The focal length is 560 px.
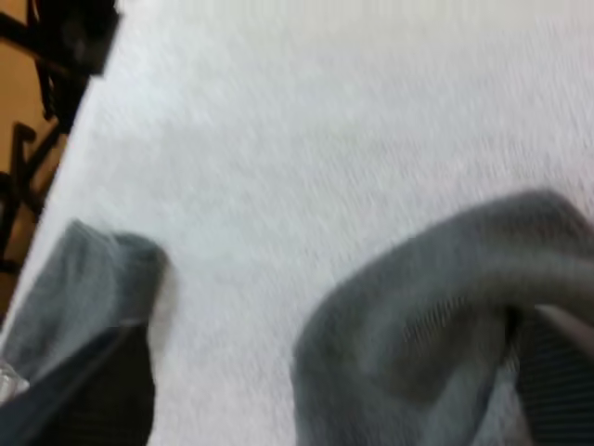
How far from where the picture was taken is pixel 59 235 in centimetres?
54.2

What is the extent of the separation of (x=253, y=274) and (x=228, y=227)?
0.150 ft

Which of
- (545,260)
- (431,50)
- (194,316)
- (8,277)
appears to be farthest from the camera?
(8,277)

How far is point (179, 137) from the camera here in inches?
18.29

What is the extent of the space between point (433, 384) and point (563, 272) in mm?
82

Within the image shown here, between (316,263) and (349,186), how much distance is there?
2.04 inches

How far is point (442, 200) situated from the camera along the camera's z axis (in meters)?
0.306

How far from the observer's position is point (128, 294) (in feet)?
1.400

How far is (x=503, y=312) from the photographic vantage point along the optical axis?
27.2 cm

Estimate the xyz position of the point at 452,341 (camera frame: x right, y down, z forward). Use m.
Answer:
(0.073, 0.054, 0.281)

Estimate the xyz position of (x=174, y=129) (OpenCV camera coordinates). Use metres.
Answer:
(-0.107, -0.085, 0.471)

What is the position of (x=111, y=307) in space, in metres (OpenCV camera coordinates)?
(-0.143, 0.056, 0.423)

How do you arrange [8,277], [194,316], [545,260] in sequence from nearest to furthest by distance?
[545,260]
[194,316]
[8,277]

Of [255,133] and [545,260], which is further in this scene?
[255,133]

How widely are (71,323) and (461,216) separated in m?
0.320

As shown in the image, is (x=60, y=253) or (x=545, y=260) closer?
(x=545, y=260)

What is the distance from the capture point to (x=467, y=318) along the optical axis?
0.912ft

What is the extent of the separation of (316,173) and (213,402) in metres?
0.164

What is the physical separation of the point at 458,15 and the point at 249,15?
0.182 meters

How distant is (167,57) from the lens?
0.502 m

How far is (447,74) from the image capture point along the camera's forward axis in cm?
32.2

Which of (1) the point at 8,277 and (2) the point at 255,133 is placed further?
(1) the point at 8,277

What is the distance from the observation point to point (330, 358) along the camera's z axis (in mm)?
318
